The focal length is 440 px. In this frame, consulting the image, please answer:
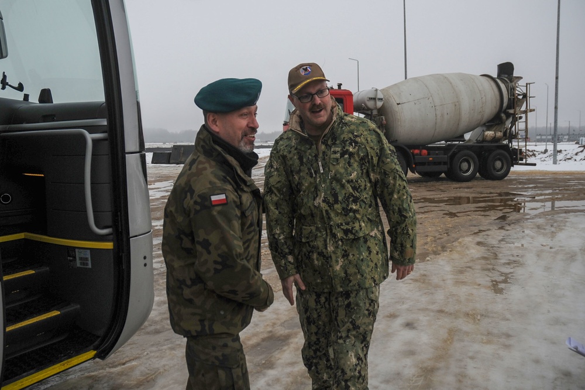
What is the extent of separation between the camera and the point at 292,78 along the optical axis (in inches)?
96.5

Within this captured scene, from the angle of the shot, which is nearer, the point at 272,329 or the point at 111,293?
the point at 111,293

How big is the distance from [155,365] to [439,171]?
12.4 meters

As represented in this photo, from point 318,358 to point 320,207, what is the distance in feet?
2.91

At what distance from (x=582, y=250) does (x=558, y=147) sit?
39679 mm

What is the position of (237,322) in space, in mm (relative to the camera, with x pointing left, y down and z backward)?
(232, 543, -1872)

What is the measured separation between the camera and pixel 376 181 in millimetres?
2521

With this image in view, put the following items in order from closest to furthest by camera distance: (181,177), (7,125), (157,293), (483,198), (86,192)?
(181,177) → (86,192) → (7,125) → (157,293) → (483,198)

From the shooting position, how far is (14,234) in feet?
10.4

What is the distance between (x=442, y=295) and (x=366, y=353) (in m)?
2.07

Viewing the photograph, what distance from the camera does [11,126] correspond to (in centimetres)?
313

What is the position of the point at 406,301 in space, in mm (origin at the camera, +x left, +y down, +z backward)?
(-1060, 994, -4102)

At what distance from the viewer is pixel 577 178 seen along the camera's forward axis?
14.5 metres

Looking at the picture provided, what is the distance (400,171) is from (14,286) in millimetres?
2608

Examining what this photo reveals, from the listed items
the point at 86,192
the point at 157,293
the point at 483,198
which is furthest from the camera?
the point at 483,198

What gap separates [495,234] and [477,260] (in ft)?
5.13

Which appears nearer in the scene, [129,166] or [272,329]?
[129,166]

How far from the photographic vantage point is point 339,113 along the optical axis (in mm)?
2568

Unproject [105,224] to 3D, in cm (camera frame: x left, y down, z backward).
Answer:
(115, 18, -270)

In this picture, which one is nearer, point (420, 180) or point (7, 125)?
point (7, 125)

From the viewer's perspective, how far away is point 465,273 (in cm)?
486

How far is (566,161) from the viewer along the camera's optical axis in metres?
22.3

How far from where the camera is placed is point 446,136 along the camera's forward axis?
13742 mm
